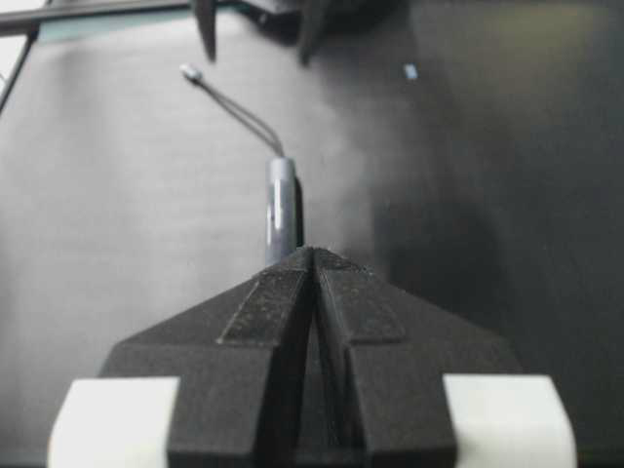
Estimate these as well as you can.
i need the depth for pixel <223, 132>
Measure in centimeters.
55.6
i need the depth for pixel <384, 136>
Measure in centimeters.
52.5
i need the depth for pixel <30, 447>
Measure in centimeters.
38.9
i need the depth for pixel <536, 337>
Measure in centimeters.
39.4
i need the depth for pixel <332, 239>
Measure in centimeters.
46.2
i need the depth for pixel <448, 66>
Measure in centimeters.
57.7
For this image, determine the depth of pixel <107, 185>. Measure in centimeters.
53.0
